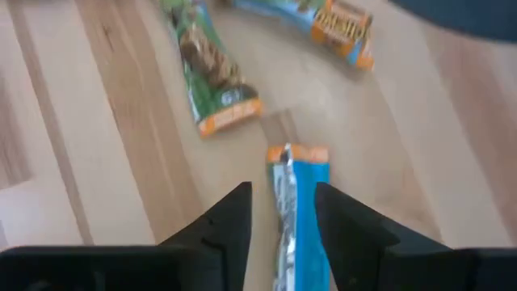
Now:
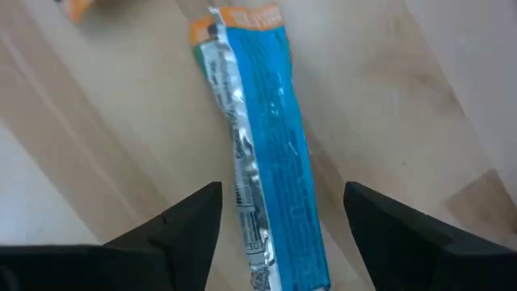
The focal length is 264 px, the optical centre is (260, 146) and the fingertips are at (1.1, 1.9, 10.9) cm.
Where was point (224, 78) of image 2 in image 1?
[286, 191]
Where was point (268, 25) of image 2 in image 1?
[319, 160]
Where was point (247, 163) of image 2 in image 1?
[289, 247]
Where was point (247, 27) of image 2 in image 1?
[304, 159]
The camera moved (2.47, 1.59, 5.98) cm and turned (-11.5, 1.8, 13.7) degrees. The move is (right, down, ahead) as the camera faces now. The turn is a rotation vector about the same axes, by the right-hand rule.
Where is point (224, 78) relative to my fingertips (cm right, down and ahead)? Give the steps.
Match in image 1: (286, 191)
Lens distortion: small
Without the rotation = (286, 191) rotated by (11.5, -1.8, -13.7) degrees = (281, 132)
Shift in x = 281 − 224 = 57 px
Pixels from centre = 281 − 260 = 21 px
Depth = (focal length × move right − pixels from centre × move ahead) ÷ shift = (264 × 2.47 − 21 × 5.98) ÷ 57 = (652.08 − 125.58) ÷ 57 = 526.5 ÷ 57 = 9.2 cm
Right of the camera = (x − centre x) × depth ÷ focal length = (224 − 260) × 9.2 ÷ 264 = -1.3 cm
Down from the camera = (y − centre y) × depth ÷ focal length = (78 − 146) × 9.2 ÷ 264 = -2.4 cm
Offset = (right, down, depth) − fingertips = (-1.3, -2.4, 9.2) − (1.1, 1.9, 10.9) = (-2.4, -4.3, -1.7) cm
If I closed now, would that point be between the fingertips? no
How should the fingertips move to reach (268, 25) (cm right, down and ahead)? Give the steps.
Match in image 1: (319, 160)
Lens distortion: small
Without the rotation = (319, 160) rotated by (11.5, -1.8, -13.7) degrees = (306, 94)
Shift in y = 94 − 25 = 69 px
Pixels from centre = 94 − 146 = -52 px
Depth = (focal length × move down − pixels from centre × move ahead) ÷ shift = (264 × 1.59 − (-52) × 5.98) ÷ 69 = (419.76 − (-310.96)) ÷ 69 = 730.72 ÷ 69 = 10.6 cm
Right of the camera = (x − centre x) × depth ÷ focal length = (268 − 260) × 10.6 ÷ 264 = 0.3 cm
Down from the camera = (y − centre y) × depth ÷ focal length = (25 − 146) × 10.6 ÷ 264 = -4.9 cm
Offset = (right, down, depth) − fingertips = (0.3, -4.9, 10.6) − (1.1, 1.9, 10.9) = (-0.8, -6.8, -0.3) cm
If I closed now, would that point be between the fingertips? no
